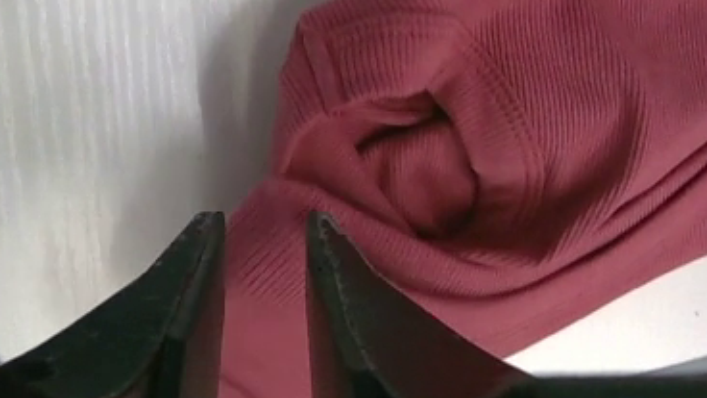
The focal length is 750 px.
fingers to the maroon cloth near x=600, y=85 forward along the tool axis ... 6 centimeters.
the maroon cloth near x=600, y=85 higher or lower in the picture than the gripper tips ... Higher.
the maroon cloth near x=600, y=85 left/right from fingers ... Right by 9 centimeters.
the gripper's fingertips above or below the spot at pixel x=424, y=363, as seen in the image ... Above.
